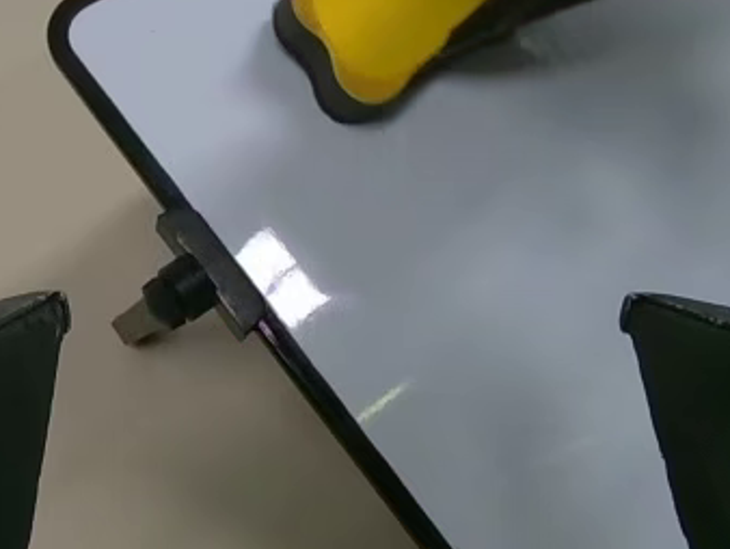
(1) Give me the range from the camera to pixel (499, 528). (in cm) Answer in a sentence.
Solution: The z-distance from the camera to pixel (499, 528) is 18.5 centimetres.
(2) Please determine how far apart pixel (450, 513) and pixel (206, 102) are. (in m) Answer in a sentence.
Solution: In the real scene, pixel (450, 513) and pixel (206, 102) are separated by 0.105 metres, point to point.
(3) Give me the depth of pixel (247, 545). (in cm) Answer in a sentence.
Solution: Relative to the camera, pixel (247, 545) sits at a depth of 22.4 centimetres.
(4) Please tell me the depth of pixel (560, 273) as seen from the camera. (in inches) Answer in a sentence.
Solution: Pixel (560, 273) sits 8.1 inches from the camera.
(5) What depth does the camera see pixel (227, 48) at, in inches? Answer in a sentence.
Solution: The range from the camera to pixel (227, 48) is 7.8 inches.
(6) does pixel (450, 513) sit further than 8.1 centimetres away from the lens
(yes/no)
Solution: yes
